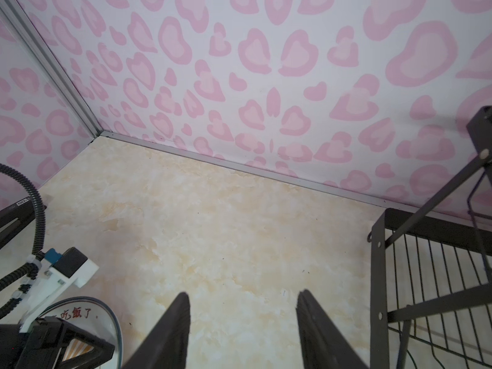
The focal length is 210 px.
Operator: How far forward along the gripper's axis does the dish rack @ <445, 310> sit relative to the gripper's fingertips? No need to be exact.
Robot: 4 cm
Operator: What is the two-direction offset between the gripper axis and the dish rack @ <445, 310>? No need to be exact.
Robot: right 17 cm, down 7 cm
